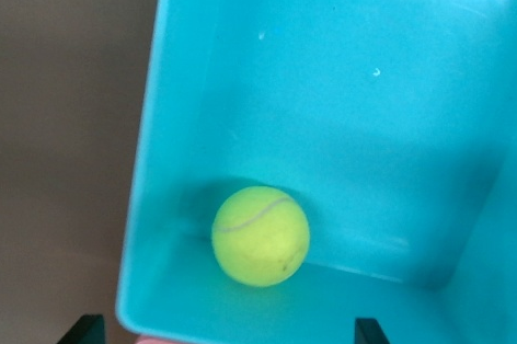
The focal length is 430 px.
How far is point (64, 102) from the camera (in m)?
0.280
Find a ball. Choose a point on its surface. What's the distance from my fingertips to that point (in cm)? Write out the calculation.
Where the fingertips would meet: at (233, 326), depth: about 16.4 cm
Ball: at (259, 234), depth: about 27.0 cm
Forward = object depth - fingertip depth = 27.0 - 16.4 = 10.6 cm
Right of the fingertips: about 0.9 cm
Down from the fingertips: about -2.0 cm
Straight-line distance = sqrt(forward^2 + right^2 + down^2) = sqrt(10.6^2 + 0.9^2 + (-2.0)^2) = 10.8 cm
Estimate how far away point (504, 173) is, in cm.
28.5
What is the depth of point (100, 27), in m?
0.265
